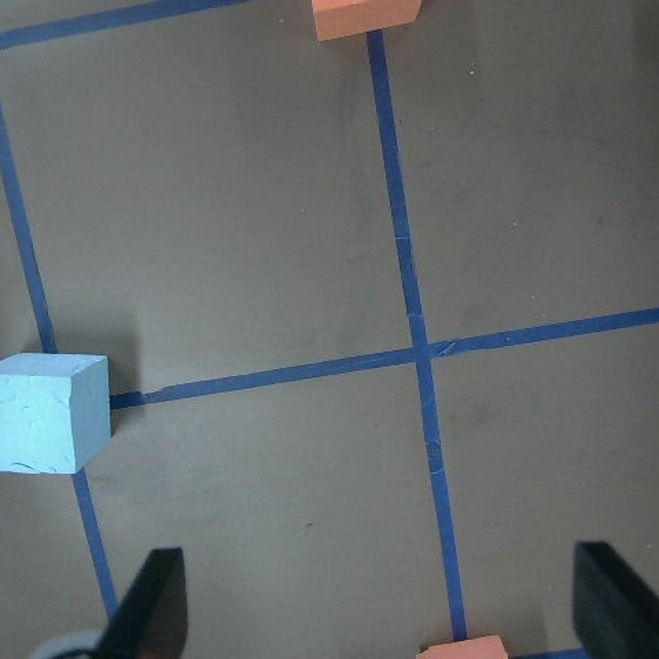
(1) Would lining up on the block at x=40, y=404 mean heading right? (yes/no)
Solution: no
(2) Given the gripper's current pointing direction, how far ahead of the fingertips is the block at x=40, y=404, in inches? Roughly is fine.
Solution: 8 in
